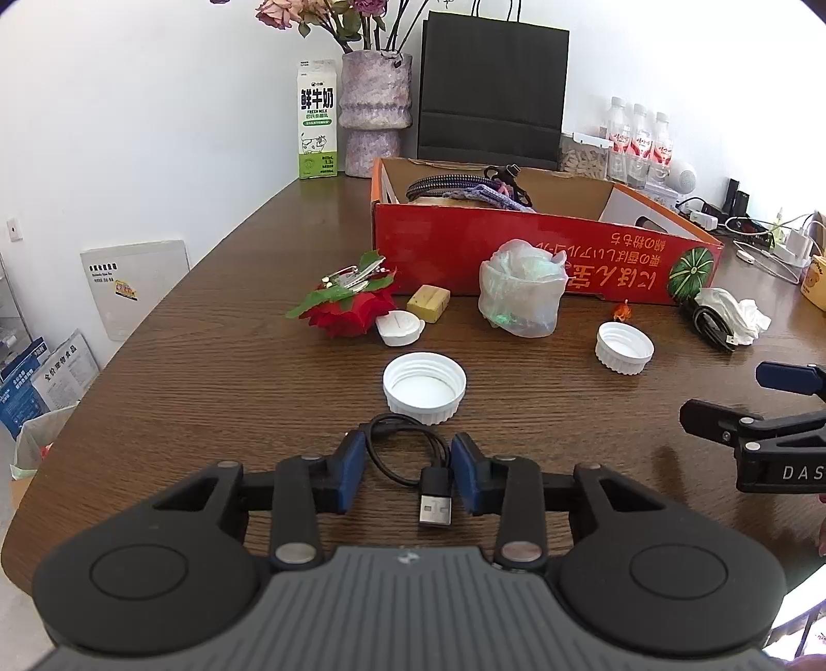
Looking at a transparency of this image from the side where it reads correctly, is the red cardboard box at (629, 248) to the left or right? Format: JSON
Answer:
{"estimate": "right"}
If the red cardboard box at (629, 248) were dragged vertically to the bottom of the photo, would the bottom-left quarter contain it? Format: JSON
Answer:
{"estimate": "no"}
